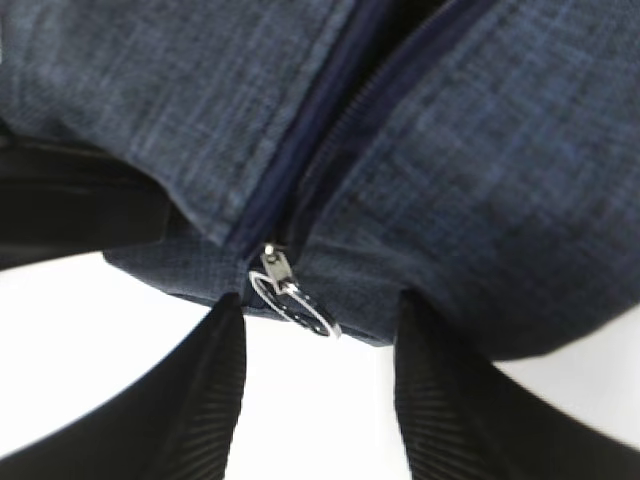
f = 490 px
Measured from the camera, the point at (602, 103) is 8 centimeters away.
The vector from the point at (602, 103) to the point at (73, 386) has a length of 29 centimeters.
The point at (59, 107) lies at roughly 8 centimeters from the camera.
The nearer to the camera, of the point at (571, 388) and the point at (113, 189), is the point at (113, 189).
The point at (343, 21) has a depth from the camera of 8 centimeters.
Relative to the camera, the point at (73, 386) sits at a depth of 28 centimeters.
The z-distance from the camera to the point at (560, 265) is 9 centimeters.
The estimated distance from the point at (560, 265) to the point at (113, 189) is 9 centimeters.
